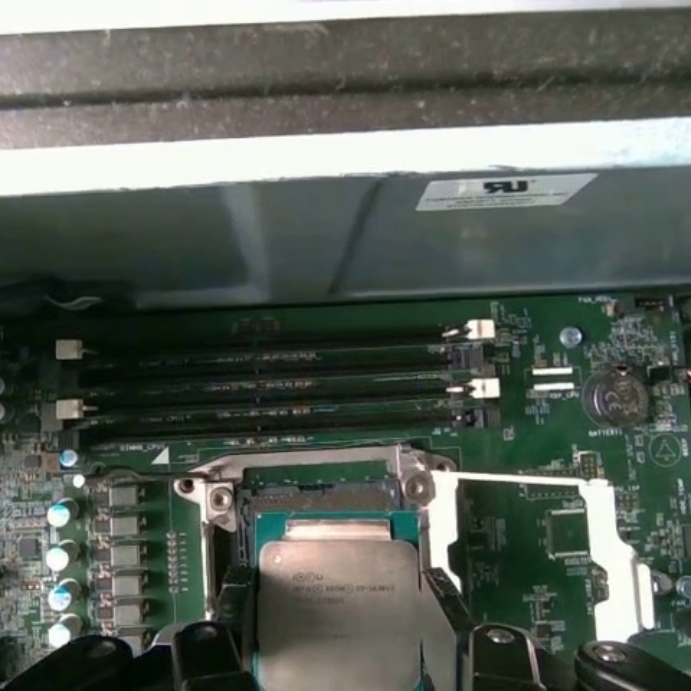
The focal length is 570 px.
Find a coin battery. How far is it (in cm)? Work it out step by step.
Position in the image: (615, 390)
Endpoints: (582, 396), (649, 396)
Span in the image = 649 − 582 = 67 px
True span ≈ 2.4 cm
Distance from the camera = focal length × true span / span in the image = 570 × 2.4 / 67 = 20.4 cm
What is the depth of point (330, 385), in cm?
20.9
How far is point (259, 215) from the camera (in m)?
0.118
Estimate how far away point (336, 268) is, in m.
0.163
